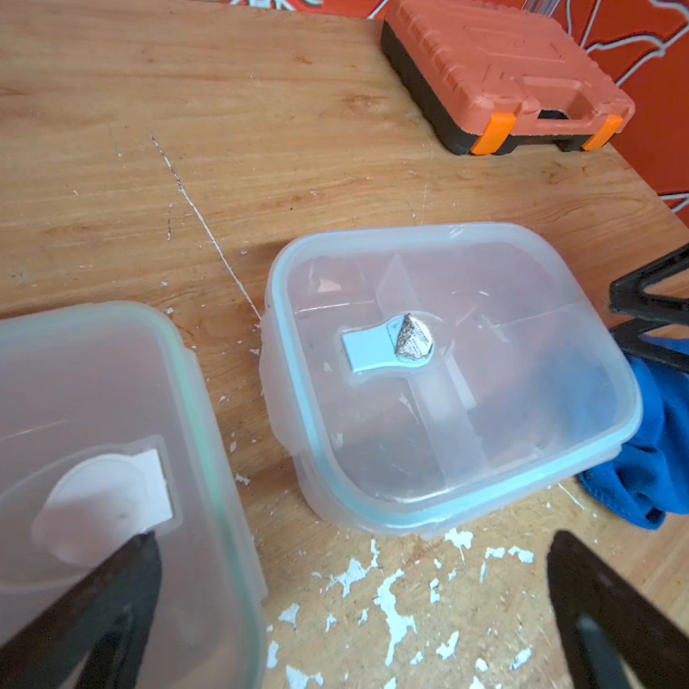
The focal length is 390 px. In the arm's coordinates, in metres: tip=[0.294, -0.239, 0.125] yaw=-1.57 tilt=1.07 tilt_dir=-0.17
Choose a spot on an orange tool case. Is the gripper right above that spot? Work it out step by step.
Orange tool case: at (504, 84)
Going straight down, the gripper lands at: (281, 574)
Error right in the image: about 0.175 m
Error up in the image: about 0.388 m
Image right, in the arm's axes = (cos(yaw), sin(yaw)) = (cos(-1.57), sin(-1.57)) = (0.001, -1.000)
Image up, in the arm's axes = (-sin(yaw), cos(yaw)) = (1.000, 0.001)
Move = error right * image right + error up * image up = 0.175 * (0.001, -1.000) + 0.388 * (1.000, 0.001) = (0.388, -0.175) m
Target = tip + move = (0.294, -0.239) + (0.388, -0.175) = (0.682, -0.414) m
Distance to move = sqrt(0.388^2 + (-0.175)^2) = 0.426 m
Lined up (within 0.02 m)? 0.426 >= 0.02, so no
